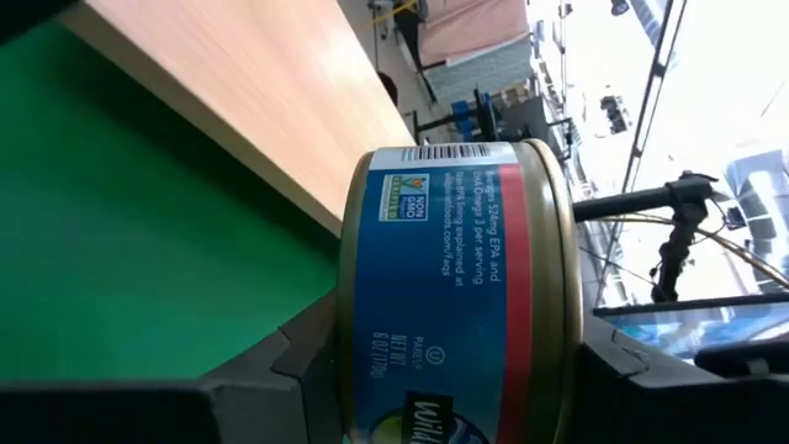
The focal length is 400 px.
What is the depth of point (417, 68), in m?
5.325
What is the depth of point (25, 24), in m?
0.107
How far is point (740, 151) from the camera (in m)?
2.747
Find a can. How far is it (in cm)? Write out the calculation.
Location: (459, 285)
Opposite edges: (338, 291), (580, 291)
Size in pixels = 580 - 338 = 242 px
Actual size ≈ 4.4 cm
Depth = focal length * actual size / size in pixels = 400 * 4.4 / 242 = 7.3 cm
